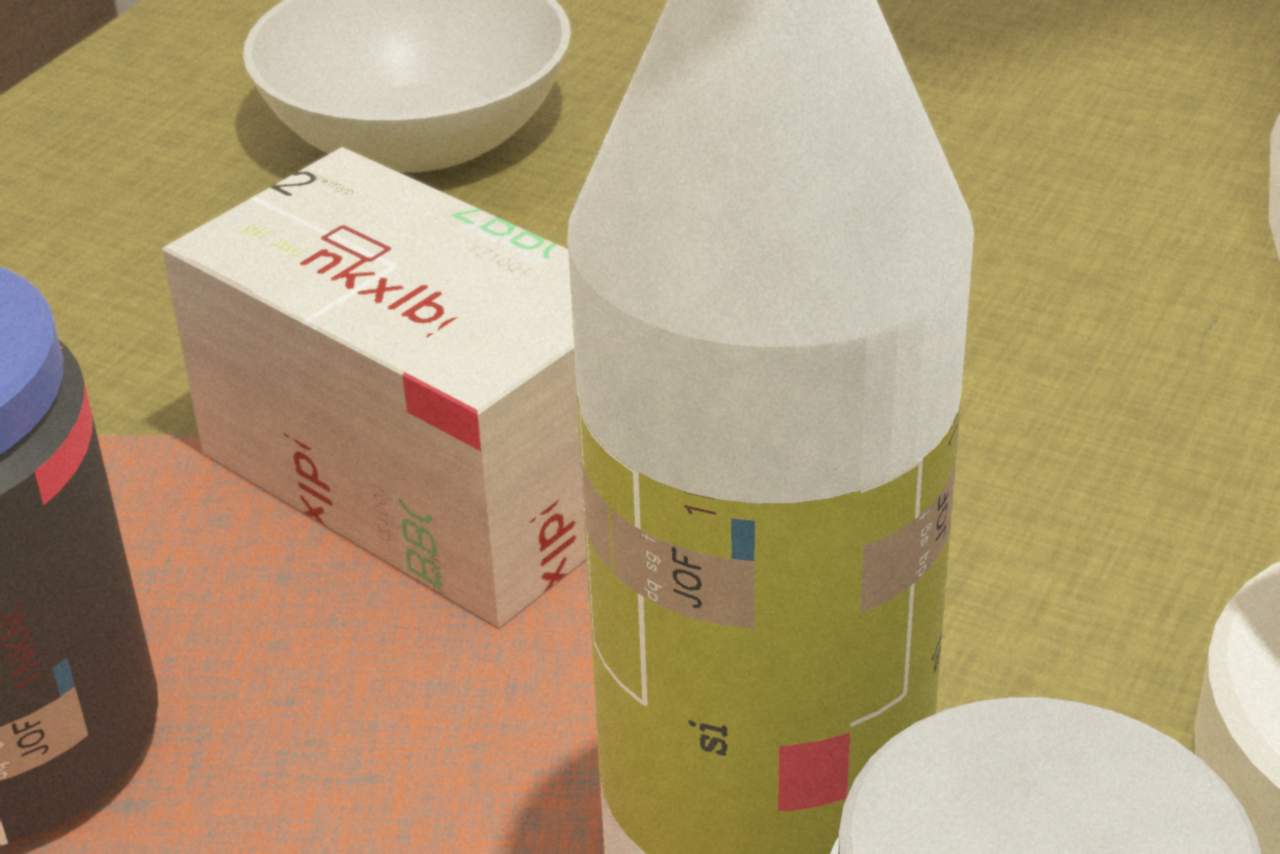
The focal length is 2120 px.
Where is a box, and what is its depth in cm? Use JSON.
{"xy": [392, 374], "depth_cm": 55.3}
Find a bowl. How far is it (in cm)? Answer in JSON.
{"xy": [407, 74], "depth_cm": 82.0}
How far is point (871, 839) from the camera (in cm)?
36.2
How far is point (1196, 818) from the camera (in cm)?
36.4
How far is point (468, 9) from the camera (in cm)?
81.8
